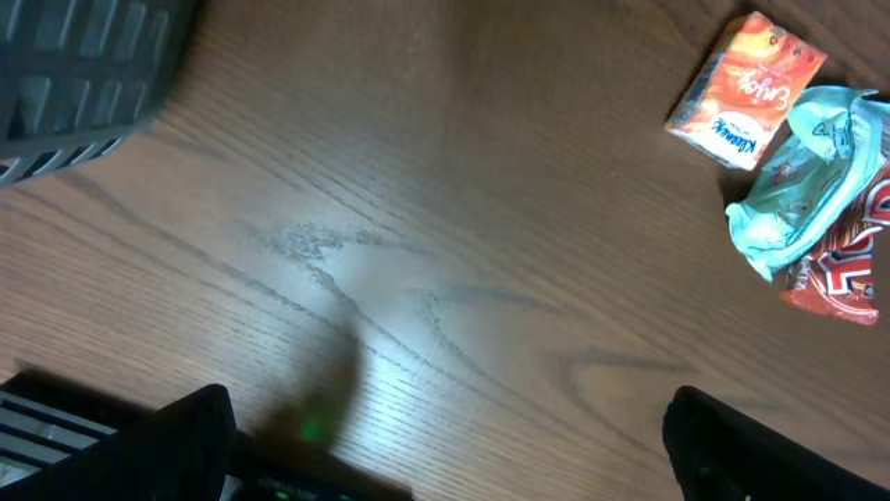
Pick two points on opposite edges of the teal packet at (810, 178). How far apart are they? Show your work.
Actual size ≈ 5.1 cm
Opposite edges: (775, 155), (849, 204)
Size in pixels = √((849 − 775)² + (204 − 155)²) = 89 px
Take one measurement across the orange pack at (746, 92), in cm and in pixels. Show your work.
Actual size ≈ 5.4 cm
Opposite edges: (704, 65), (785, 117)
Size in pixels = √((785 − 704)² + (117 − 65)²) = 96 px
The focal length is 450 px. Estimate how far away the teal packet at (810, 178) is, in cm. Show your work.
Distance = focal length × actual size ÷ size in pixels = 450 × 5.1 ÷ 89 = 25.8 cm
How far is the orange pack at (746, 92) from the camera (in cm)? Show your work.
Distance = focal length × actual size ÷ size in pixels = 450 × 5.4 ÷ 96 = 25.3 cm
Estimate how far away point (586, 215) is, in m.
0.304
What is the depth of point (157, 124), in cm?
28.1
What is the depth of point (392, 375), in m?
0.335
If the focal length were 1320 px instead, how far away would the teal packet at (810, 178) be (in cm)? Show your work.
Distance = focal length × actual size ÷ size in pixels = 1320 × 5.1 ÷ 89 = 75.6 cm
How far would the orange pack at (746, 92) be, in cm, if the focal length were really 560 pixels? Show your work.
Distance = focal length × actual size ÷ size in pixels = 560 × 5.4 ÷ 96 = 31.5 cm
